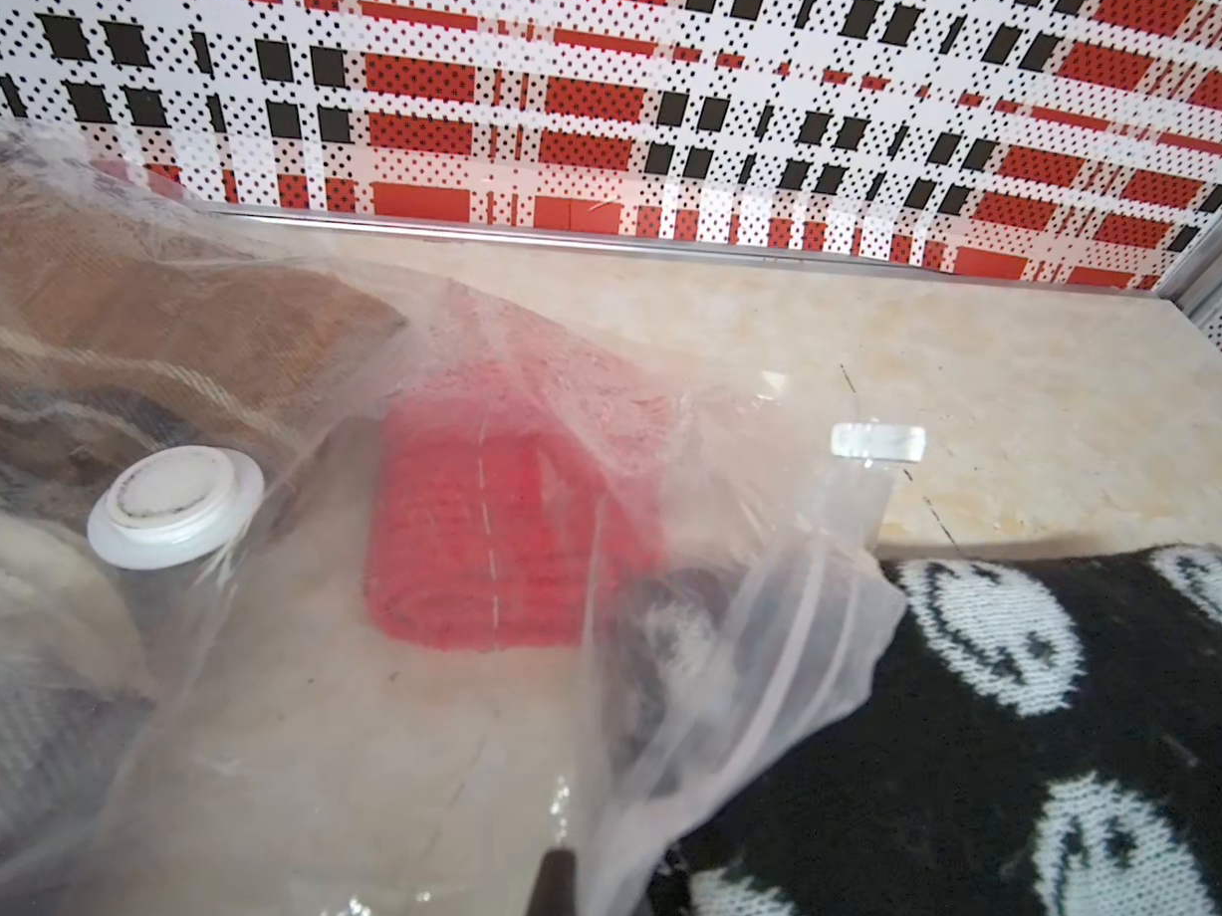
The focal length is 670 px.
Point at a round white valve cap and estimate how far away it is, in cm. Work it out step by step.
Position in the image: (175, 508)
Edges: (157, 453), (192, 559)
Span in pixels = sqrt((192 - 157)^2 + (559 - 453)^2) = 112 px
Physical span: about 3.9 cm
Distance = focal length * physical span / span in pixels = 670 * 3.9 / 112 = 23.3 cm
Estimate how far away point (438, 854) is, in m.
0.225
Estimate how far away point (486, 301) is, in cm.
41.1
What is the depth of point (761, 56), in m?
0.451
